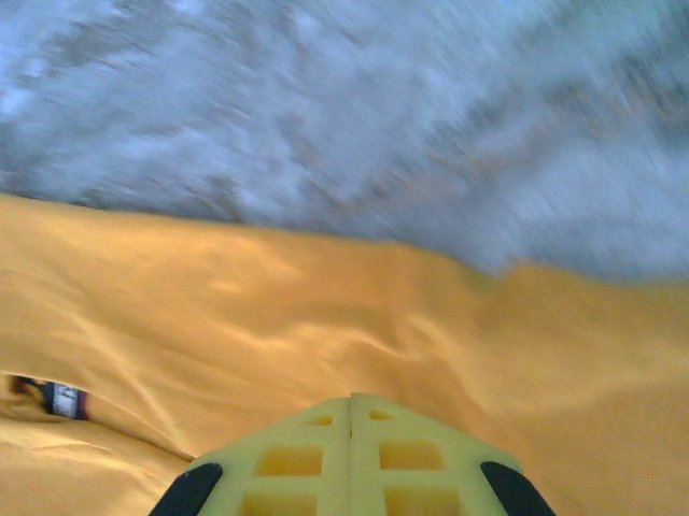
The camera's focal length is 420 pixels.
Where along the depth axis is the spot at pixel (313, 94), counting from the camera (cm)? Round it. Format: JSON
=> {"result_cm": 19}
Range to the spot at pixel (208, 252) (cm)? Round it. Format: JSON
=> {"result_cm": 21}
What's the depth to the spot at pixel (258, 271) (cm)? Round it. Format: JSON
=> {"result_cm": 20}
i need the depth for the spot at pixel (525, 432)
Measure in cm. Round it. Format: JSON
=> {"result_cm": 15}
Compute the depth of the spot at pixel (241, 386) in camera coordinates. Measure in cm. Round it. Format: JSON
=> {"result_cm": 20}
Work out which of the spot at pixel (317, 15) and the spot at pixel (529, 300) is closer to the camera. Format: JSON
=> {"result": "spot at pixel (529, 300)"}
